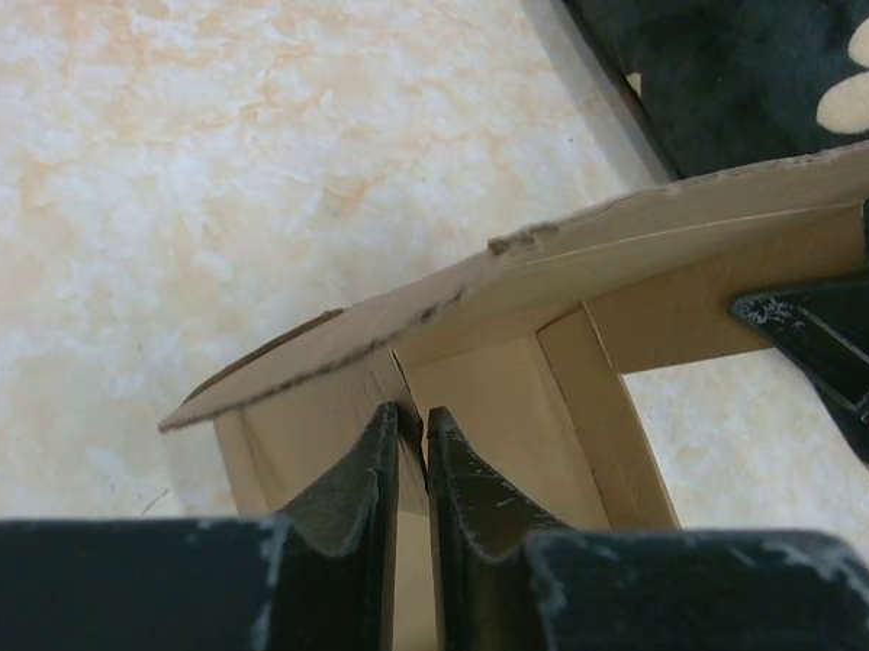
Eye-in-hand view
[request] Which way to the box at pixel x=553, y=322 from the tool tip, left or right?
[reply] right
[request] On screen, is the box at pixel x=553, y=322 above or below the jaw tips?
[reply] above
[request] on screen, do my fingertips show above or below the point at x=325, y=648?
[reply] above
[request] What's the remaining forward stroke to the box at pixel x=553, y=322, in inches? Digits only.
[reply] 8.0
